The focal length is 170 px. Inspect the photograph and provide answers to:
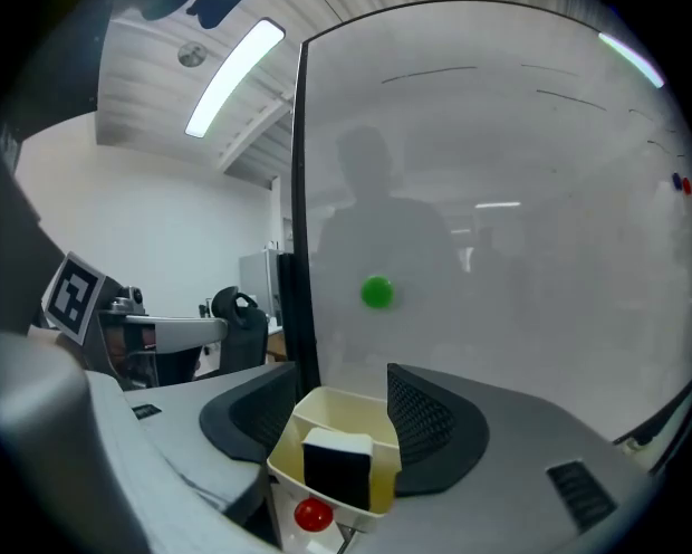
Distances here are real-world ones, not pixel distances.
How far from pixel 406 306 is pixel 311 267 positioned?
10.8 centimetres

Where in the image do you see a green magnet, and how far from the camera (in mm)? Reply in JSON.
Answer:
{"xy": [375, 293], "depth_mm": 151}

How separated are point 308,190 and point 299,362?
0.211m

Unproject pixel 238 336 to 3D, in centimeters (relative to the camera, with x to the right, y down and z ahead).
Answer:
(-46.2, 25.6, 62.5)

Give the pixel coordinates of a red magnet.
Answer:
(314, 515)

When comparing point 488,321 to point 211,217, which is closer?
point 488,321

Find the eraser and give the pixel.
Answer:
(337, 469)

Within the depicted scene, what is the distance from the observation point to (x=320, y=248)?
7.19 inches

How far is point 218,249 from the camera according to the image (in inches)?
78.83

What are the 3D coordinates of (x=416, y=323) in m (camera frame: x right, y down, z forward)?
(0.064, 0.041, 0.141)

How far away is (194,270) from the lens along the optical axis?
5.663 ft

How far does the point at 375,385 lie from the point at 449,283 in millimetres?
125

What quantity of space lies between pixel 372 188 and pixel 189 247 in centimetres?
254.6

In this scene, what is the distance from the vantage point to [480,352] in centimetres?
11.8

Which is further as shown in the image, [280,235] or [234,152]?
[280,235]

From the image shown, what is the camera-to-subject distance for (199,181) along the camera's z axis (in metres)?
1.717

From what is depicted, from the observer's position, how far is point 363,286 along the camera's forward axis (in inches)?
6.20

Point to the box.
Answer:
(371, 424)

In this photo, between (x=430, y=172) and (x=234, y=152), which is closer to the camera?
(x=430, y=172)

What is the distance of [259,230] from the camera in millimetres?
2569

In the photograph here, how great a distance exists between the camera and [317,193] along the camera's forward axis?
18.6 cm
